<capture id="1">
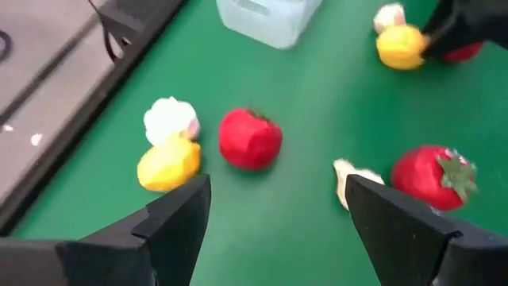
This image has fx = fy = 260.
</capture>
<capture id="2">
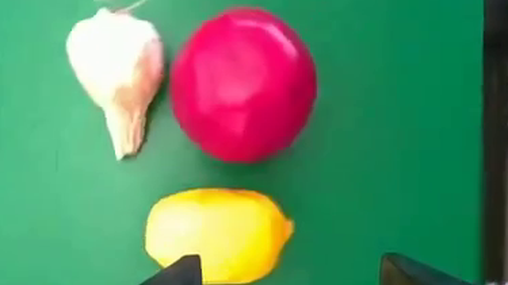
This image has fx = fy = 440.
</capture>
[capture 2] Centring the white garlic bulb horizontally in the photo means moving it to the right.
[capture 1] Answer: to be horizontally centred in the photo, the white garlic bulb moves left.
